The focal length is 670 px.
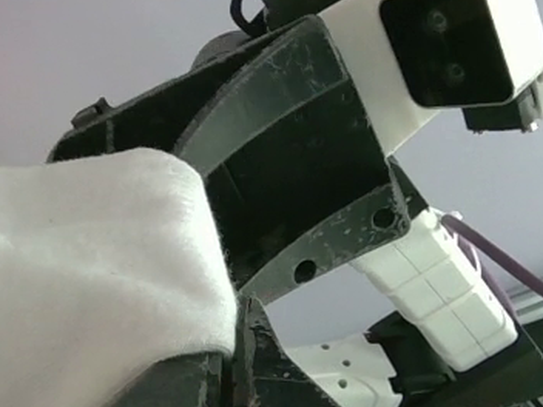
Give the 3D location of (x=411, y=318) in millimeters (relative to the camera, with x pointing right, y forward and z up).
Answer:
(93, 456, -78)

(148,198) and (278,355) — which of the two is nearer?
(278,355)

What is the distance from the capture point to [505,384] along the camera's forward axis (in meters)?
0.50

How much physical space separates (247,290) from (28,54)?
55.9 centimetres

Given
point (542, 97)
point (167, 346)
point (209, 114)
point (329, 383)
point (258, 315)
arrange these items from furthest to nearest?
point (329, 383)
point (542, 97)
point (209, 114)
point (258, 315)
point (167, 346)

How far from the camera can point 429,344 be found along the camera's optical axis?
484mm

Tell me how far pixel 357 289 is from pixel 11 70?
1.557 feet

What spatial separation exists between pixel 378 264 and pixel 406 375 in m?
0.15

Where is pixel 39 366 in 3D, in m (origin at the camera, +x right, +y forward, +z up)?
(-0.039, 0.109, -0.027)

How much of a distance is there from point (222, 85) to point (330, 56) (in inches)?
1.39

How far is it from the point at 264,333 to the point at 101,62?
24.64 inches

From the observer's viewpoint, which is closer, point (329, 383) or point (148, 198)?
point (148, 198)

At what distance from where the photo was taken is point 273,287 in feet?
0.71

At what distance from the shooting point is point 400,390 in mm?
504

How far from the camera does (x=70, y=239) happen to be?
0.420ft

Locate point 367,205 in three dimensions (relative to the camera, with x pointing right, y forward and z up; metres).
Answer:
(0.032, 0.229, -0.001)

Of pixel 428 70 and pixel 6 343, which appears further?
pixel 428 70

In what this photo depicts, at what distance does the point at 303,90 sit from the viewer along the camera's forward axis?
0.21 metres

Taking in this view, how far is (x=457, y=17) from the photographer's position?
0.696ft

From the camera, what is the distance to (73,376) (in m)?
0.11

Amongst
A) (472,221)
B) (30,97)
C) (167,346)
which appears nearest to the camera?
(167,346)

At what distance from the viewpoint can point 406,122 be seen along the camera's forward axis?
245 millimetres
